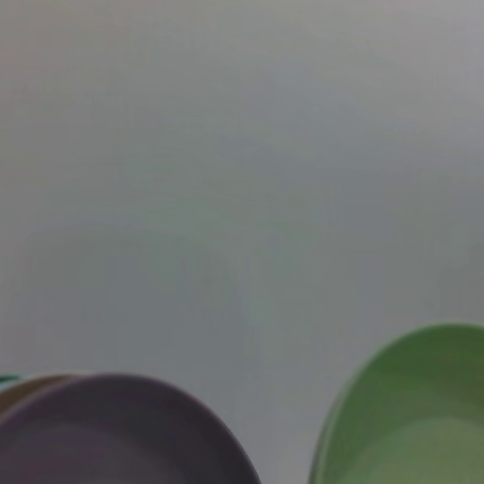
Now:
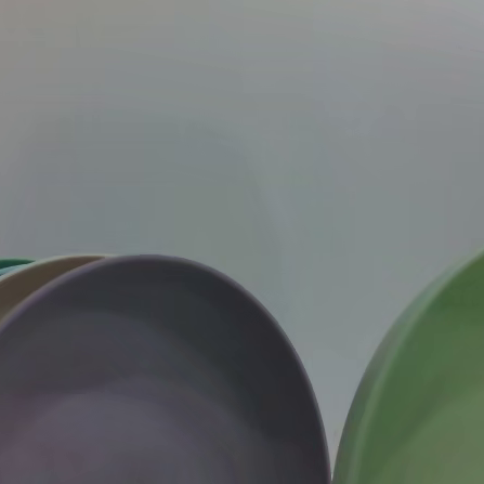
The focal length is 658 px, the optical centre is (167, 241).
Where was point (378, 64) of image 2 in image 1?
[332, 177]
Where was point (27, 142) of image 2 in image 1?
[16, 261]
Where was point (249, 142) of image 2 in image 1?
[218, 251]
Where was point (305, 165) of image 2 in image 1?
[271, 269]
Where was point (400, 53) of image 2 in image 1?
[351, 166]
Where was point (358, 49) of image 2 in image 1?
[313, 165]
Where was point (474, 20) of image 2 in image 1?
[418, 133]
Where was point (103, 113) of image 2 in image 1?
[84, 232]
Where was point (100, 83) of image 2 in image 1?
[81, 207]
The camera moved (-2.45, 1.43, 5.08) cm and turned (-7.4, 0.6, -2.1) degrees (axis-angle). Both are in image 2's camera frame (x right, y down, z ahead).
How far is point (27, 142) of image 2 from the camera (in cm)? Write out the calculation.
Same point in image 1: (16, 261)
Lens distortion: small
Without the rotation = (16, 261) rotated by (7.4, -0.6, 2.1) degrees = (9, 170)
Shift in y = 170 - 142 = 28 px
Pixels from centre = 170 - 241 = -71 px
Depth = (focal length * move down - pixels from centre * move ahead) / shift = (658 * 1.43 - (-71) * 5.08) / 28 = (940.94 - (-360.68)) / 28 = 1301.62 / 28 = 46.5 cm
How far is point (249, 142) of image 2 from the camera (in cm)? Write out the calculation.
Same point in image 1: (218, 251)
Lens distortion: small
Without the rotation = (218, 251) rotated by (7.4, -0.6, 2.1) degrees = (213, 167)
Shift in x = 213 - 249 = -36 px
Pixels from centre = 213 - 167 = 46 px
Depth = (focal length * move right - pixels from centre * move ahead) / shift = (658 * (-2.45) - 46 * 5.08) / (-36) = (-1612.1 - 233.68) / (-36) = -1845.78 / (-36) = 51.3 cm
